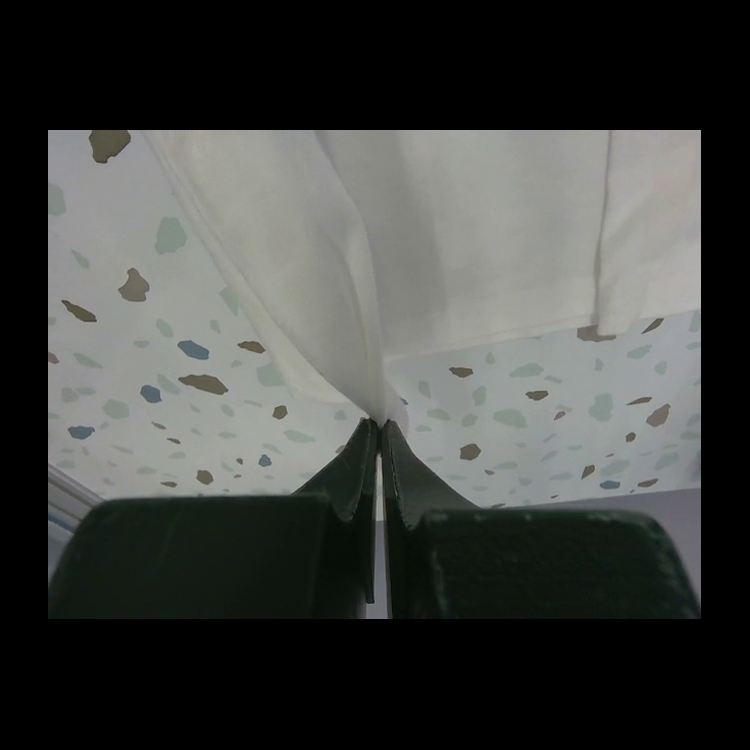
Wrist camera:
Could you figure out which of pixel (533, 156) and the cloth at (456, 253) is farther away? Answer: The cloth at (456, 253)
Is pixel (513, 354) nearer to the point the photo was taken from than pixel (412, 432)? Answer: Yes
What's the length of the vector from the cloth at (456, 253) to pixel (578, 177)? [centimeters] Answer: Around 5.1 cm
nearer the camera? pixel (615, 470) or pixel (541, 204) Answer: Pixel (541, 204)
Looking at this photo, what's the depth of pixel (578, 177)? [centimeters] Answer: Around 14.5 cm
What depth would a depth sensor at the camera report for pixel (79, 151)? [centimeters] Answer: Around 14.2 cm
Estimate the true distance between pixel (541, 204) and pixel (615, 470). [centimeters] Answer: Around 21.3 cm
